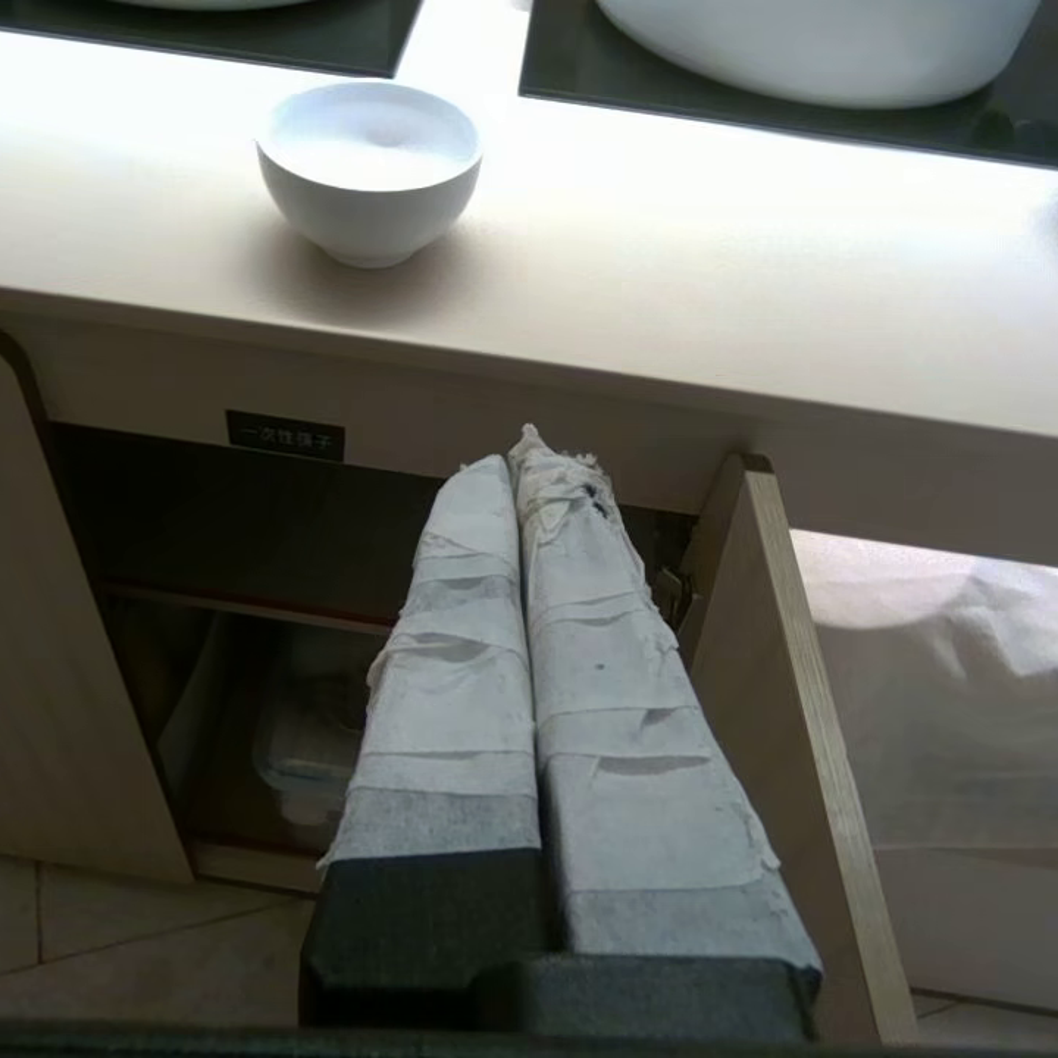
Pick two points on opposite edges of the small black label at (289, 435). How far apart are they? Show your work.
Physical span ≈ 6.8 cm
Edges: (228, 426), (345, 445)
Apparent span = √((345 - 228)² + (445 - 426)²) = 119 px
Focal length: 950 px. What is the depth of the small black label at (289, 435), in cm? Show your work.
Distance from the camera = focal length · physical span / apparent span = 950 · 6.8 / 119 = 54.3 cm
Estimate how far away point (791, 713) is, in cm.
41.5
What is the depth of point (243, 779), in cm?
115.9
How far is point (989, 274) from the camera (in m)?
0.55
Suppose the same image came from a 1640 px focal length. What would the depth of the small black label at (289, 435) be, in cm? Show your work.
Distance from the camera = focal length · physical span / apparent span = 1640 · 6.8 / 119 = 93.7 cm
